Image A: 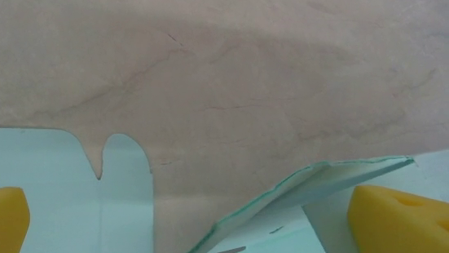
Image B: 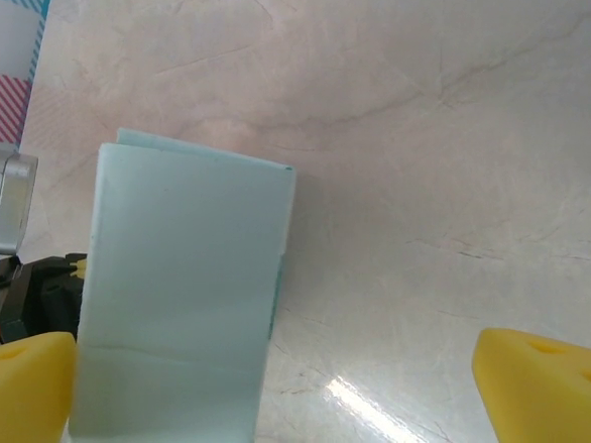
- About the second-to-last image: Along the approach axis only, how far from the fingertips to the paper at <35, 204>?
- approx. 0.094 m
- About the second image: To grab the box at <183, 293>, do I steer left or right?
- left
